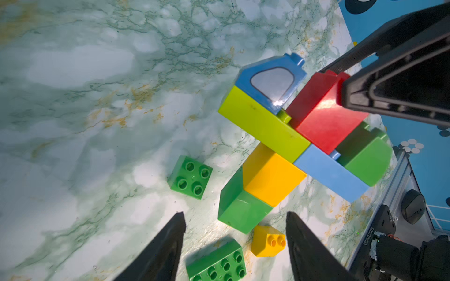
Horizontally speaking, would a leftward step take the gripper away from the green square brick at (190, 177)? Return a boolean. False
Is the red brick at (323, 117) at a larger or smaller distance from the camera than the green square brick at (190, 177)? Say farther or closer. Closer.
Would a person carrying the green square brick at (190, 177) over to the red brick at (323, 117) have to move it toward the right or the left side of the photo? Right.
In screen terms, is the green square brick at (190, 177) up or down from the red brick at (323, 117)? Down.
